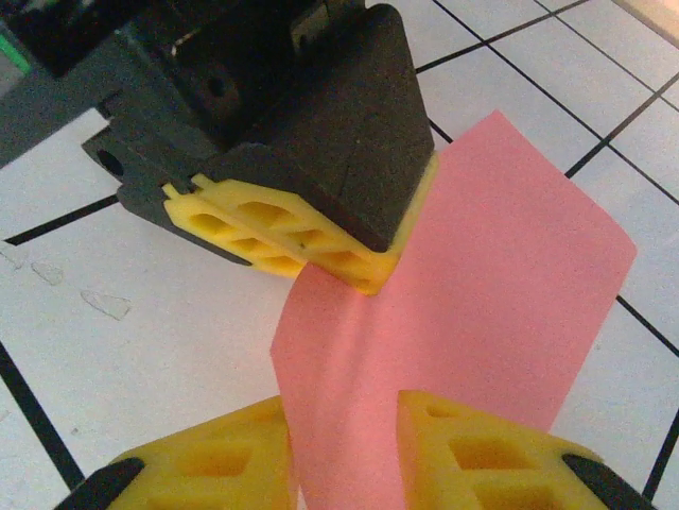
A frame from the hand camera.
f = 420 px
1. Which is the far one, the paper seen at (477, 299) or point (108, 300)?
The paper seen at (477, 299) is further.
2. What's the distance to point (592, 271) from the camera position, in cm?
I'd say 19.4 cm.
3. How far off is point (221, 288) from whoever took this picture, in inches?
5.6 in or so.
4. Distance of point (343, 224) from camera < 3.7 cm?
no
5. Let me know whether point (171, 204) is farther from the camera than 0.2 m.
no
